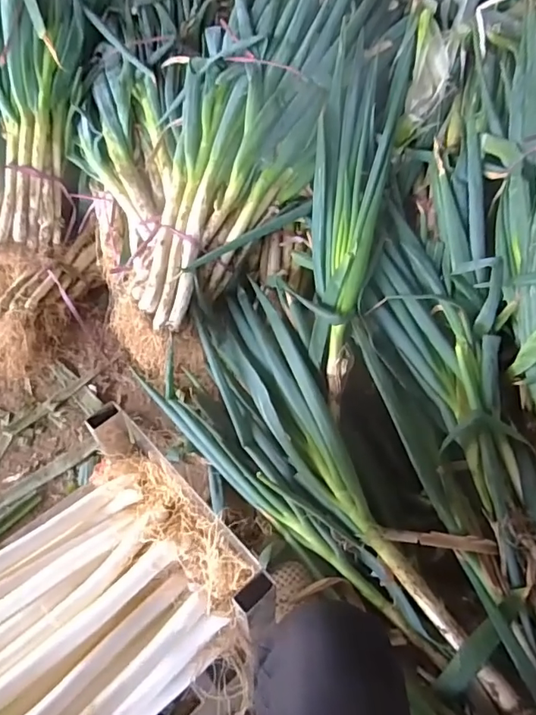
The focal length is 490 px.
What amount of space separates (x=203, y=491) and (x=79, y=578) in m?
0.393

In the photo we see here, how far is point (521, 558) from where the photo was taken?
0.754 m

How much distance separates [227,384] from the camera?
0.942 meters

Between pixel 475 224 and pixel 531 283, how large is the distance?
0.583 feet

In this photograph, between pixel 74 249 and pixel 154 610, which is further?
pixel 74 249

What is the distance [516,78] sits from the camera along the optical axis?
0.839 m

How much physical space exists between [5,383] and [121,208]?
0.464 metres

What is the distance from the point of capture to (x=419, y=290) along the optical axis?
894mm

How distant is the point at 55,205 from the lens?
1176 mm

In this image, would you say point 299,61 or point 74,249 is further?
point 74,249

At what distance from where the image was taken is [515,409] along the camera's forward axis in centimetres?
84.2

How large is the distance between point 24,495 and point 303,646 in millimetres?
763

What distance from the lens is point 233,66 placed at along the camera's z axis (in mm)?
932

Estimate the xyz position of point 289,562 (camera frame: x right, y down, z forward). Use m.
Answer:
(0.037, 0.349, 0.828)

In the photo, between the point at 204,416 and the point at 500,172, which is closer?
the point at 500,172

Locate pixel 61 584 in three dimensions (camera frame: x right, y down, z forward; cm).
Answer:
(-23.7, 25.9, 55.5)

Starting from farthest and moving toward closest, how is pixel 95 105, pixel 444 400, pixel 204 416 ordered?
pixel 95 105 → pixel 204 416 → pixel 444 400

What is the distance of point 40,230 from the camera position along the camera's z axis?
116.0 centimetres

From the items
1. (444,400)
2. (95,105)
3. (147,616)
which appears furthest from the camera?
(95,105)

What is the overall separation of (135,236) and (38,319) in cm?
29.9

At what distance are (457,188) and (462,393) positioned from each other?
14.71 inches

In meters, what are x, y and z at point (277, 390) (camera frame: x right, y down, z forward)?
(0.017, 0.063, 0.916)

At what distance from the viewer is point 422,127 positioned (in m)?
0.965
